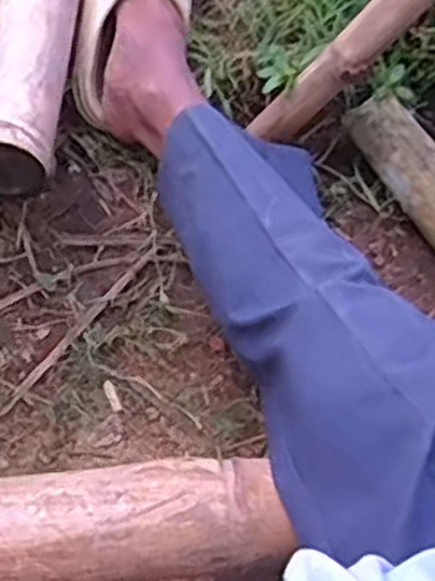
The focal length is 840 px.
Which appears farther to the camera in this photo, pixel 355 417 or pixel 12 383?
pixel 12 383

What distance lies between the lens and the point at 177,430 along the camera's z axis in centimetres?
79.5

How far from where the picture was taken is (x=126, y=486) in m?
0.633

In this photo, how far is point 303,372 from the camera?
0.635m

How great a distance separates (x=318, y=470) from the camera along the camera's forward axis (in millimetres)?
606

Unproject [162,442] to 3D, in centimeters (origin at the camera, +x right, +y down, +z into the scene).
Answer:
(-5.3, 14.5, 79.3)

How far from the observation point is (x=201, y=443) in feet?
2.594

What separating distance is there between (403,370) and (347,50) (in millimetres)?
332

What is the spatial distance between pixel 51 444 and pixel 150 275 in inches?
7.74

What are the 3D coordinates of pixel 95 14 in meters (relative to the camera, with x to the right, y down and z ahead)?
(-0.120, -0.269, 0.853)

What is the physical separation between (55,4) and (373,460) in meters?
0.531

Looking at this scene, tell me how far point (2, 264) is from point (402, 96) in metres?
0.442

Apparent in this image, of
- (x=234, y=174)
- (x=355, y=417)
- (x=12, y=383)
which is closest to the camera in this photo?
(x=355, y=417)

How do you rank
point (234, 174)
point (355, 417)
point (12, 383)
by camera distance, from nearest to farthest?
point (355, 417) < point (234, 174) < point (12, 383)

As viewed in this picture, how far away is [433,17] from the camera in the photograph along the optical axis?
902 mm

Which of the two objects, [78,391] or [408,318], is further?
[78,391]

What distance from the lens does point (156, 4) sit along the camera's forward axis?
2.692 feet

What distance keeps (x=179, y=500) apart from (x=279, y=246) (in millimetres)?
221

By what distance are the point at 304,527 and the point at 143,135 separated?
422mm

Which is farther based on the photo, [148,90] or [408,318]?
[148,90]

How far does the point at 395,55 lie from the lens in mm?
892

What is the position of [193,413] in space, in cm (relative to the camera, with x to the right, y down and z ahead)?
(-2.3, 11.7, 79.6)

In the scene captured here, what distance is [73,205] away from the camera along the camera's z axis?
891 millimetres
